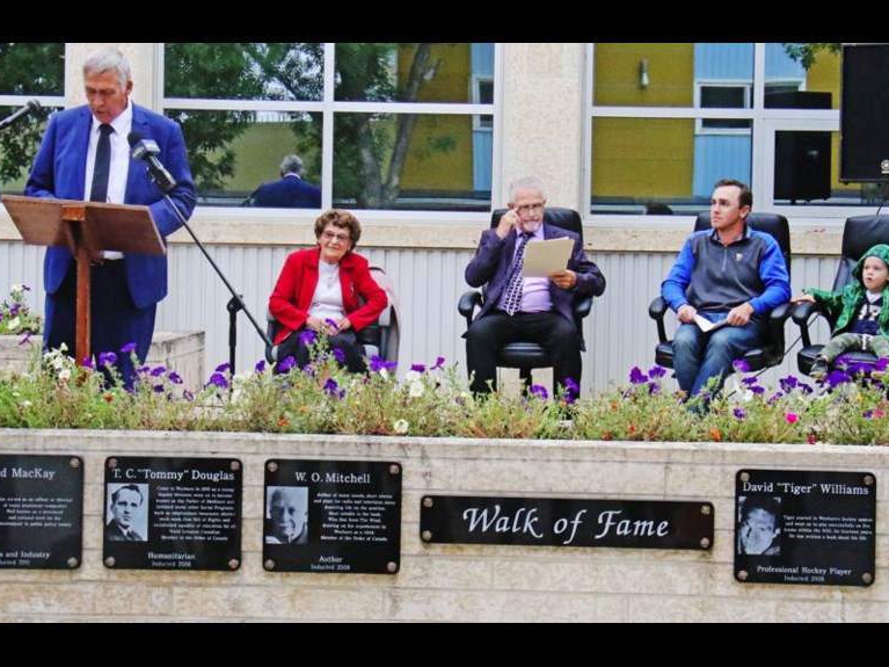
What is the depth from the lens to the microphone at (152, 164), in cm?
1455.5
